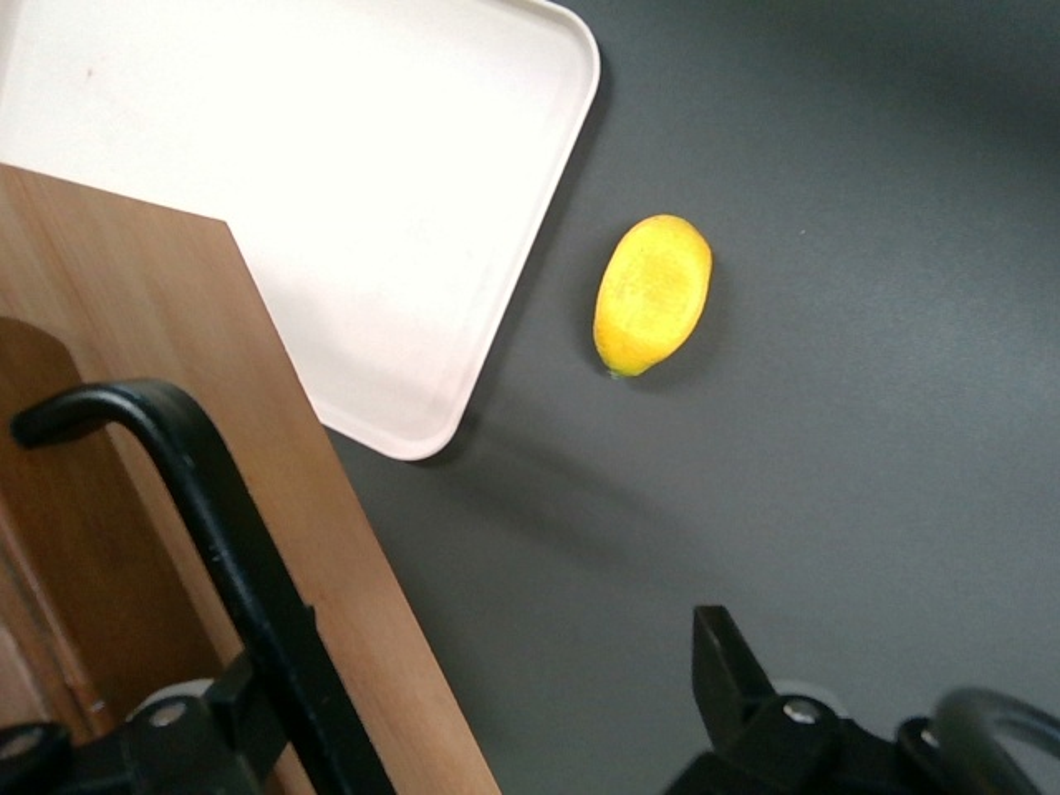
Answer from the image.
Input: Do you know how wide the lemon near x=651, y=293 is (mm)? Return JSON.
Output: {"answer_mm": 53}
Input: Length of the lemon near x=651, y=293 (longest side) (mm)? Return JSON.
Output: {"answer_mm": 86}
Input: Camera distance of the handle near x=197, y=479 (mm)? Return JSON.
Output: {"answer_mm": 112}
